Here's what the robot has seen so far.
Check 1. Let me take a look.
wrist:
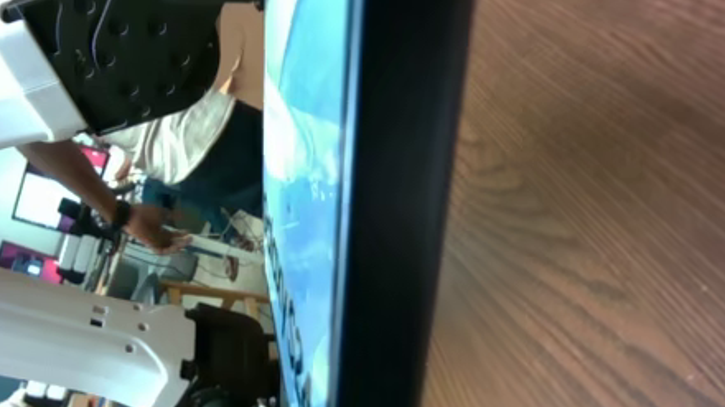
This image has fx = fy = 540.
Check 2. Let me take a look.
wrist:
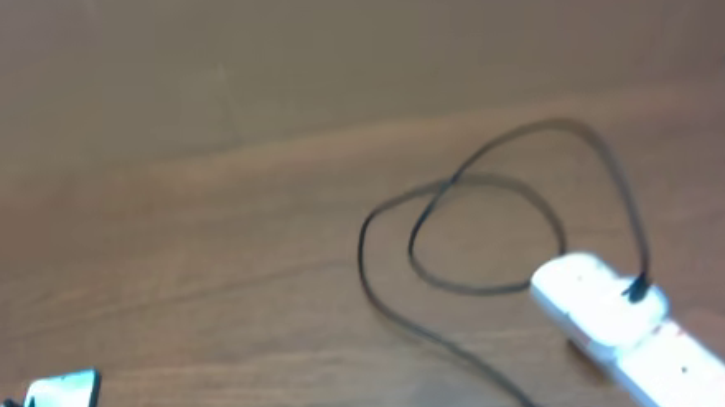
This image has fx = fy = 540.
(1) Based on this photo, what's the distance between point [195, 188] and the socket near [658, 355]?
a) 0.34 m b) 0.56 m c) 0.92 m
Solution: b
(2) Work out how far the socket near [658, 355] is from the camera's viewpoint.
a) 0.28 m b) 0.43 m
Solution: b
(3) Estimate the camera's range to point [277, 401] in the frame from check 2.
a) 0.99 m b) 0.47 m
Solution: b
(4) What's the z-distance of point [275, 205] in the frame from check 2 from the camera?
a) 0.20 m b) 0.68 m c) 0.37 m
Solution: b
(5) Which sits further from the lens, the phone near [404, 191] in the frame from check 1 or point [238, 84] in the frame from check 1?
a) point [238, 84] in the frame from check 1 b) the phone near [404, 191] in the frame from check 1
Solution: a
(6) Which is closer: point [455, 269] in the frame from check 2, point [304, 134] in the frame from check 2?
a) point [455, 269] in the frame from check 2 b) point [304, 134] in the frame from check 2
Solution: a
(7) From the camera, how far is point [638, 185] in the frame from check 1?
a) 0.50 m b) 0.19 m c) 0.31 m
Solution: c
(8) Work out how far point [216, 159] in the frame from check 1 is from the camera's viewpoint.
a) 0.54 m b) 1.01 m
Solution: b
